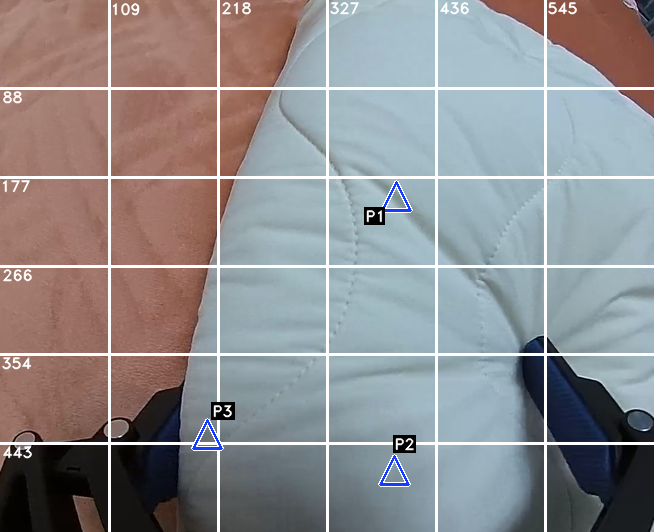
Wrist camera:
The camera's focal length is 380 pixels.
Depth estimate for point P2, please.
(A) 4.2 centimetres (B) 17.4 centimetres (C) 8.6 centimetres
C
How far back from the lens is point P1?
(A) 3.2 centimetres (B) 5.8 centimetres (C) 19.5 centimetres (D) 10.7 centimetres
D
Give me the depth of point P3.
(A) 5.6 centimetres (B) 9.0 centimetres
B
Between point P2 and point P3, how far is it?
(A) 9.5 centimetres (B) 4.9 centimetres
B
